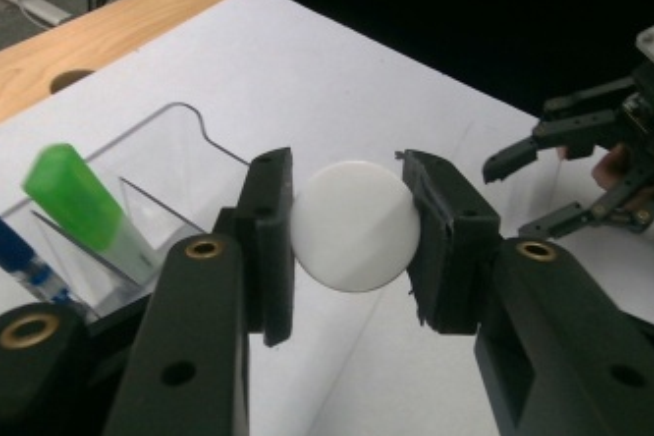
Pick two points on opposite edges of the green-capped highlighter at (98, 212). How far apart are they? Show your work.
Actual size ≈ 1.9 cm
Opposite edges: (75, 237), (112, 199)
Apparent size = √((112 - 75)² + (237 - 199)²) = 53 px
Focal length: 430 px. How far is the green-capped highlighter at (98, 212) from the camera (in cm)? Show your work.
Depth = focal length · actual size / apparent size = 430 · 1.9 / 53 = 15.4 cm
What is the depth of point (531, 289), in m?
0.068
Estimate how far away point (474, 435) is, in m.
0.241
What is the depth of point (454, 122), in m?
0.419
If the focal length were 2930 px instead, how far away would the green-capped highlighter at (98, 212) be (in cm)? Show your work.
Depth = focal length · actual size / apparent size = 2930 · 1.9 / 53 = 105.0 cm
